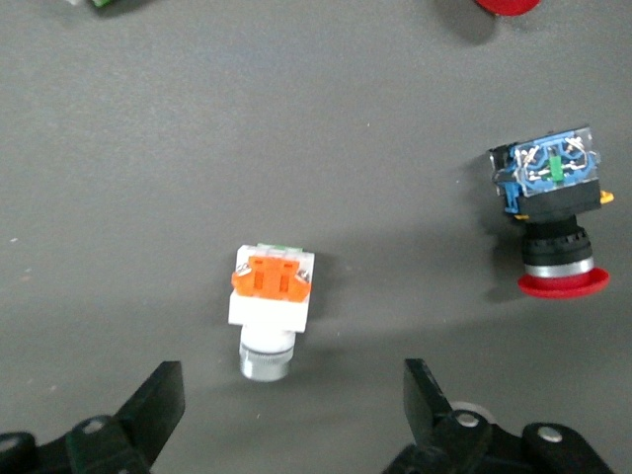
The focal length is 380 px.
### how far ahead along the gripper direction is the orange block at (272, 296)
approx. 16 millimeters

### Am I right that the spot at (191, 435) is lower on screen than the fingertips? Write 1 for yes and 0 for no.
1

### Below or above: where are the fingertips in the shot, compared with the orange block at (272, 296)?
below

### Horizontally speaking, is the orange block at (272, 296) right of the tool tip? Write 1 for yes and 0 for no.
0

